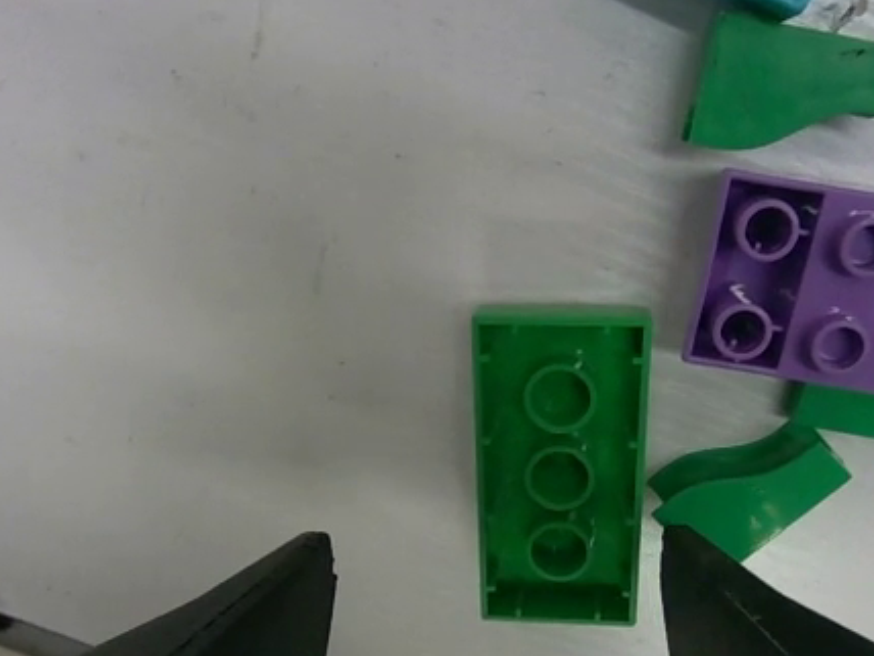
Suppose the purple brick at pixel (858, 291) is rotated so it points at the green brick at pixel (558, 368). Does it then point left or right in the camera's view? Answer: left
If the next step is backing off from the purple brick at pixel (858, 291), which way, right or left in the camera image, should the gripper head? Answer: left
